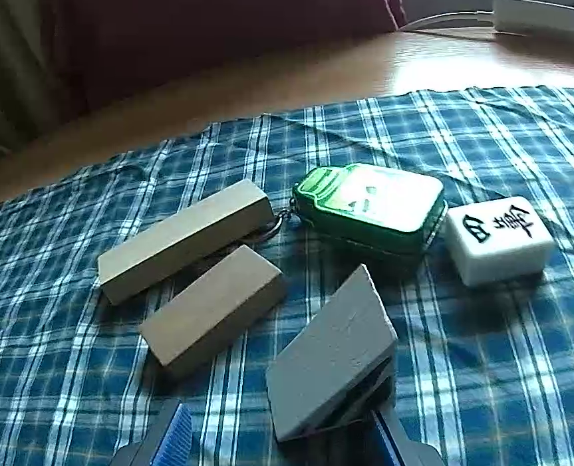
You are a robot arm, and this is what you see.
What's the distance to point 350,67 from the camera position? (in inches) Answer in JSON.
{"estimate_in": 13.6}
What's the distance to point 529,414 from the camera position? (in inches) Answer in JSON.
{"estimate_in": 4.2}
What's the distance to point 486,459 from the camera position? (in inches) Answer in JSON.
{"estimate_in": 4.0}
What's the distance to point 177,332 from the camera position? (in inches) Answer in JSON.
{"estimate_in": 6.0}
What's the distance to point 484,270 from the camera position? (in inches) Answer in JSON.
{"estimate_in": 5.6}
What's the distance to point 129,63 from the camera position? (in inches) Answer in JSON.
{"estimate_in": 19.1}
